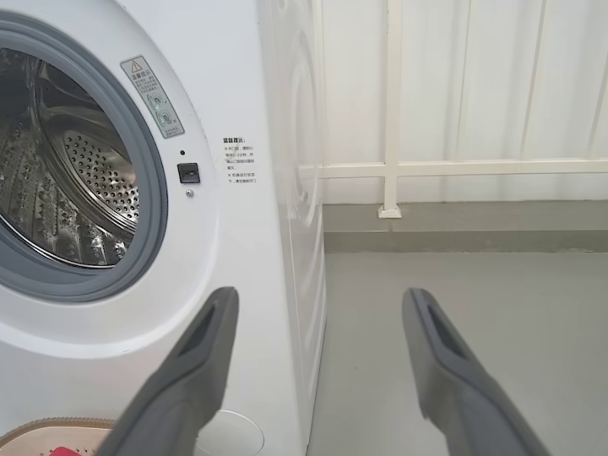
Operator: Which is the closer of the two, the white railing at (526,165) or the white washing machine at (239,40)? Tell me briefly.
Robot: The closer one is the white washing machine.
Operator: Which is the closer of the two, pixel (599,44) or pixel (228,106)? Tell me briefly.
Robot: The closer one is pixel (228,106).
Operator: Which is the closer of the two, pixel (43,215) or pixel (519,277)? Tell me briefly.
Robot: The closer one is pixel (43,215).
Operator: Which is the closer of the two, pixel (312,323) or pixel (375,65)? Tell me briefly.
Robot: The closer one is pixel (312,323).
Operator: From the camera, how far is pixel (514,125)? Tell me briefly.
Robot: 1.233 metres.
